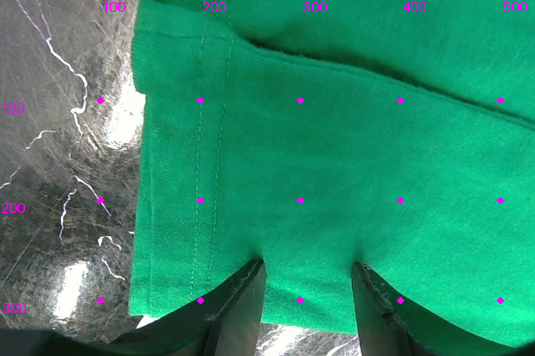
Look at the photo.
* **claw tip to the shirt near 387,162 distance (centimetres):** 5.4
